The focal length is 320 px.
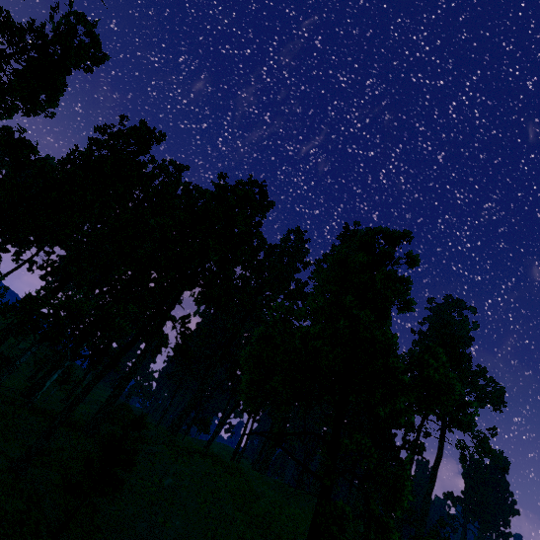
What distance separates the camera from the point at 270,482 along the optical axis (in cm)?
3481

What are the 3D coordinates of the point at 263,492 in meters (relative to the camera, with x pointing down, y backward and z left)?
(21.73, -32.49, 0.70)

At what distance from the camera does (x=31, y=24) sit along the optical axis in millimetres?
29057

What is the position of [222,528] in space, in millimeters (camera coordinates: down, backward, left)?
(18948, -24428, 3506)

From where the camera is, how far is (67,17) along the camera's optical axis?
33.6 meters

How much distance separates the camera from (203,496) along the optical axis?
2556 centimetres

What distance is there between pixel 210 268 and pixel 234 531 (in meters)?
20.2

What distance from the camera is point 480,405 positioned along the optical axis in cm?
7069

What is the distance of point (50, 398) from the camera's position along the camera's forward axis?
47560 mm

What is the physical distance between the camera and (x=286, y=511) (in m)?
31.6

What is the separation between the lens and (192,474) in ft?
88.0

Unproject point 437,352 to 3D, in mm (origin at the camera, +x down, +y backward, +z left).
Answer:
(2966, -11795, -6096)

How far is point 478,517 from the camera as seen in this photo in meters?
84.4
